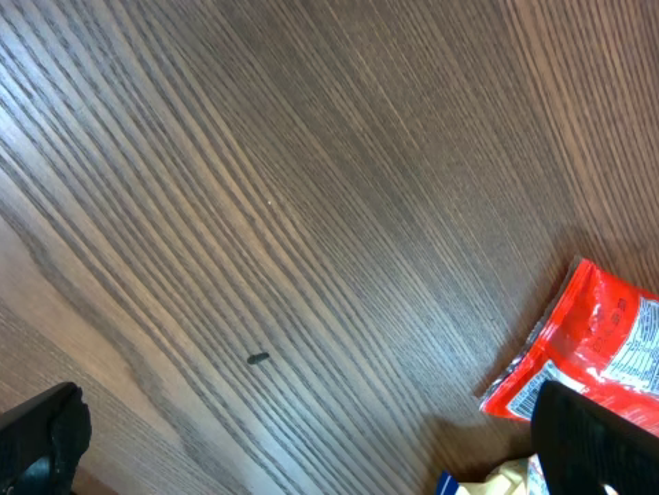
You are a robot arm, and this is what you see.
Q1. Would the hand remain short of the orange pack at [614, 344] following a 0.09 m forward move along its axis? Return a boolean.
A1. true

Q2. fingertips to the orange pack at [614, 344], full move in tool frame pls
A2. right 0.164 m / down 0.079 m / forward 0.121 m

